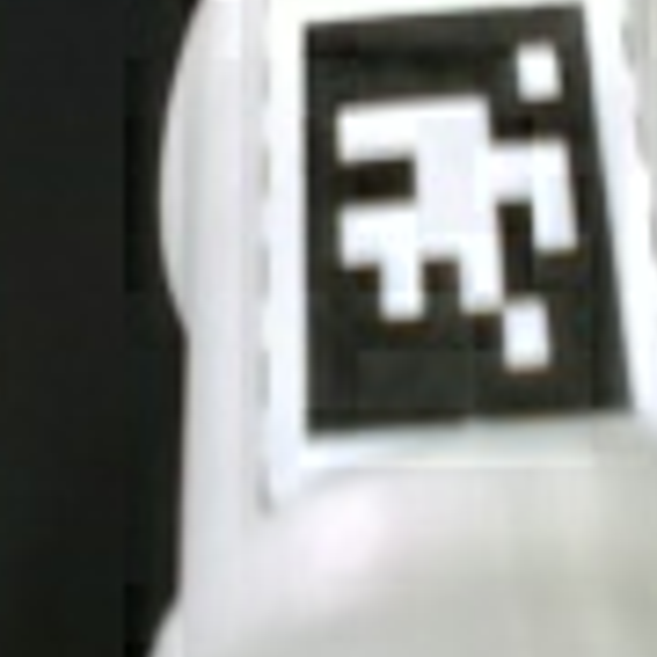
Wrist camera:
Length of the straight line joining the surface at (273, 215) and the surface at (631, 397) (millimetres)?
23 millimetres
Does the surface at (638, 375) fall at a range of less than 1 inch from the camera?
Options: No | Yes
No
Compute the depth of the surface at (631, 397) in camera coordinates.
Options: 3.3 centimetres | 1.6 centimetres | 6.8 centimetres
6.8 centimetres
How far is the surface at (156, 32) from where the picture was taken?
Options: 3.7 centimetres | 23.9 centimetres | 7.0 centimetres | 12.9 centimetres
12.9 centimetres
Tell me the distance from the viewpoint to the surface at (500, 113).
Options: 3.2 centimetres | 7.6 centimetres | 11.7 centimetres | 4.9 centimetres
7.6 centimetres
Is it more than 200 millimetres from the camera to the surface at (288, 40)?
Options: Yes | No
No
